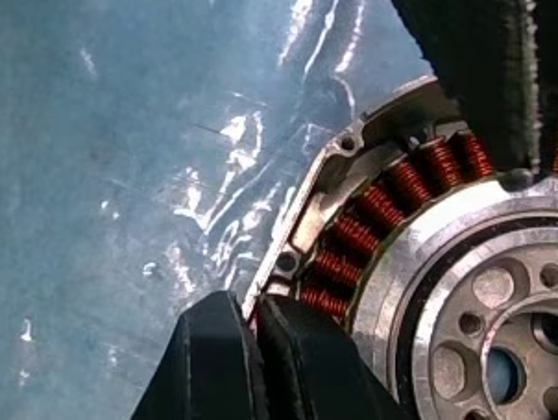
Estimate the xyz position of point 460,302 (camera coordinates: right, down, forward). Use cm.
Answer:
(2.9, 1.5, 12.4)

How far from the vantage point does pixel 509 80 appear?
80 millimetres

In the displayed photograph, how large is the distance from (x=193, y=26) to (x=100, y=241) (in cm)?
5.4

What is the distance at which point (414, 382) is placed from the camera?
0.119 m

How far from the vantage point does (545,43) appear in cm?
7.6

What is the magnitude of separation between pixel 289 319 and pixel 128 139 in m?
0.086

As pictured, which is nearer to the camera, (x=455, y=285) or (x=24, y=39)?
(x=455, y=285)

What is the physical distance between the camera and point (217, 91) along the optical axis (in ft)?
0.541

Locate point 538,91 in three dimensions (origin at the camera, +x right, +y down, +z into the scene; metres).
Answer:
(0.026, -0.012, 0.079)

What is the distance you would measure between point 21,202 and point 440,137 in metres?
0.087

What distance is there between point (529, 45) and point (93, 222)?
4.10 inches

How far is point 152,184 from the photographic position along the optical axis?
15.9cm

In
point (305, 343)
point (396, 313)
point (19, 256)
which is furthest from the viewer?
point (19, 256)

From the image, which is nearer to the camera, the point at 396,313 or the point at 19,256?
the point at 396,313

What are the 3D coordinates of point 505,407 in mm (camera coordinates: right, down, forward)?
(37, 33, 127)

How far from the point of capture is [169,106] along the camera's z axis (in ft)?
0.535

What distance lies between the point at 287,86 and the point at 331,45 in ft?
0.046

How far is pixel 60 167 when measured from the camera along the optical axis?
0.158 metres

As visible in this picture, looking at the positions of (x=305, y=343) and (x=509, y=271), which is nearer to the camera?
(x=305, y=343)

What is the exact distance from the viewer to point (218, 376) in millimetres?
73

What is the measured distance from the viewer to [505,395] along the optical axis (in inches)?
5.26

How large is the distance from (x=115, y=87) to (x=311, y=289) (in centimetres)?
6.8

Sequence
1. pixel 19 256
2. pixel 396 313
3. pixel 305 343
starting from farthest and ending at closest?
1. pixel 19 256
2. pixel 396 313
3. pixel 305 343
